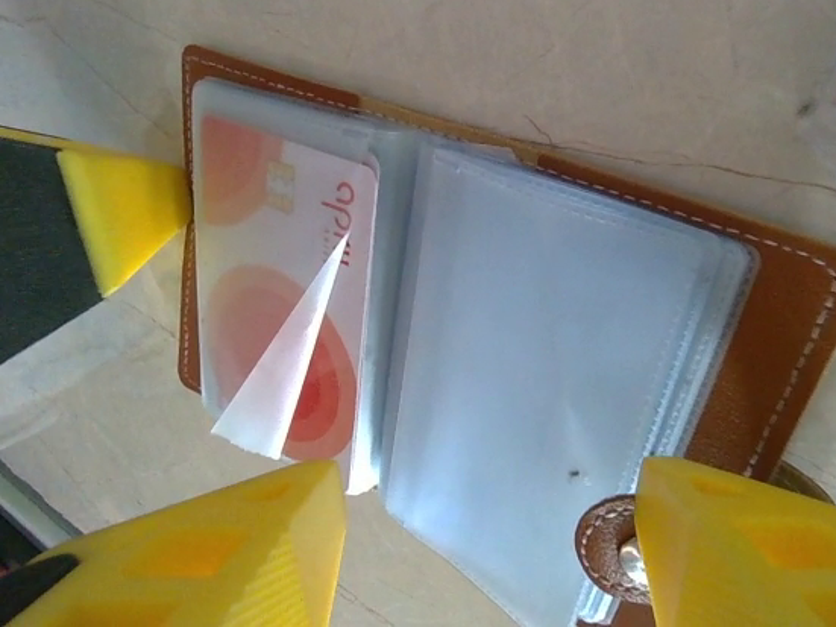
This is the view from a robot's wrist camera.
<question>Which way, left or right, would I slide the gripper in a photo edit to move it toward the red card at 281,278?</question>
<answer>Left</answer>
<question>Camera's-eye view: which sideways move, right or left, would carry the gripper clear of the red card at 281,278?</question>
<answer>Right</answer>
